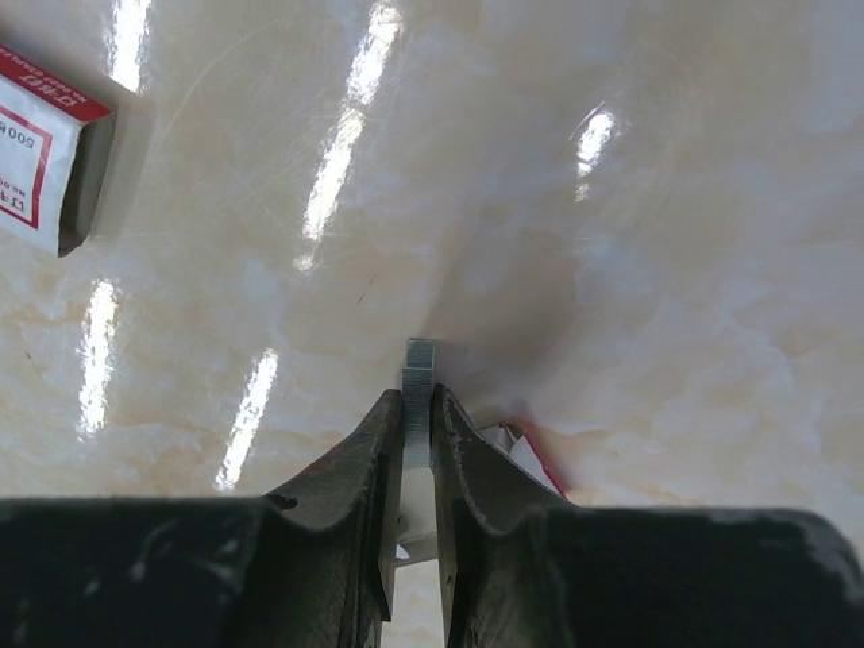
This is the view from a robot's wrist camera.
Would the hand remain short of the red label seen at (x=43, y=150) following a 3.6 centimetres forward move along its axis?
no
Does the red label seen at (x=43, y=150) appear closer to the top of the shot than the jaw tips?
yes
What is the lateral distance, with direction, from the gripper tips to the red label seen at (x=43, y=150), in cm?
8.0 centimetres to the left
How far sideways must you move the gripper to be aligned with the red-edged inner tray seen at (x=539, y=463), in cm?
3.6 centimetres to the right
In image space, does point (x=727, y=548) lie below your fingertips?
yes
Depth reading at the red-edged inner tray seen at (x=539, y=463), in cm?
15.8 centimetres
